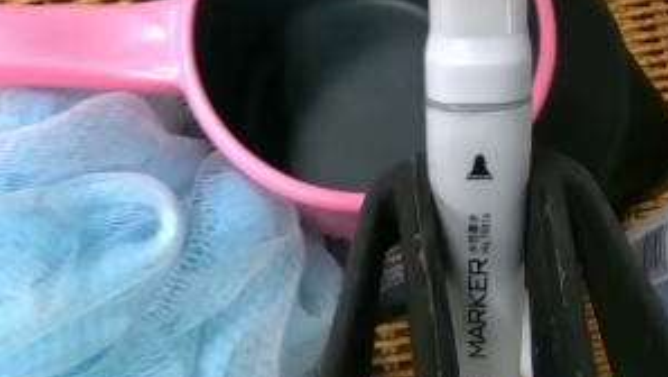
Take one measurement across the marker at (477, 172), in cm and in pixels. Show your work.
True size ≈ 1.5 cm
Endpoints: (429, 172), (527, 172)
Size in pixels = 527 - 429 = 98 px
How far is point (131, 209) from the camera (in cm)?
15.1
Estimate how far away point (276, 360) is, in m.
0.165
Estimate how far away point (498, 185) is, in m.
0.109
